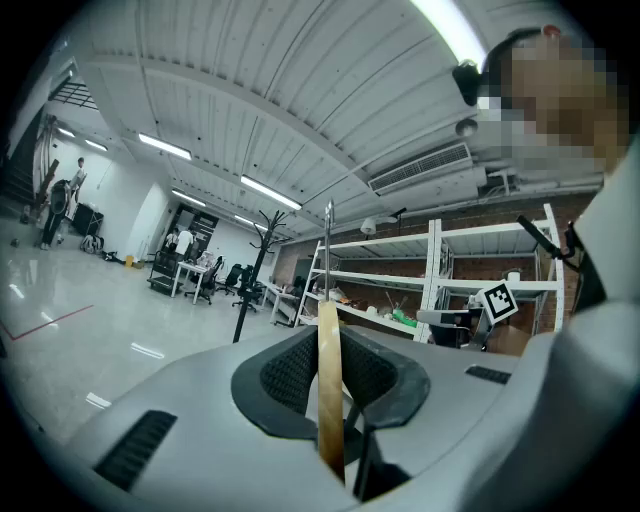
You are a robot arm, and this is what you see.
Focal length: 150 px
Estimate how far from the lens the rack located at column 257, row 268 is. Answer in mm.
1243 millimetres
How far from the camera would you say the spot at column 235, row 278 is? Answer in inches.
195.1 inches
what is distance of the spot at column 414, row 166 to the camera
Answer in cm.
138.1 centimetres
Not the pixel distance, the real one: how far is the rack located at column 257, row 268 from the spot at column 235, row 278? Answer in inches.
178.8 inches
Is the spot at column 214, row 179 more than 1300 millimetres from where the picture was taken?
Yes
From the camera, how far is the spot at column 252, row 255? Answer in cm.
596.7 centimetres
